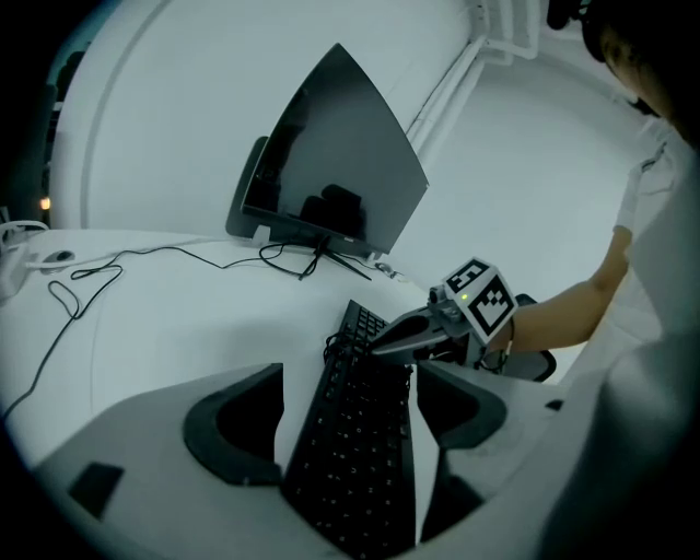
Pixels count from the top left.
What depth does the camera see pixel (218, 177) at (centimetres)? 25.8 centimetres from the camera.
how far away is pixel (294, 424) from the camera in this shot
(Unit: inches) About 5.0 inches.
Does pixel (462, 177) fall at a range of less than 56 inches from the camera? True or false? true
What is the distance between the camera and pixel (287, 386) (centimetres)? The depth is 15.9 centimetres.
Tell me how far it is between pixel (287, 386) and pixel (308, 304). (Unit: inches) Estimated: 6.6 inches.
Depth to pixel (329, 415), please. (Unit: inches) Depth: 5.0 inches.
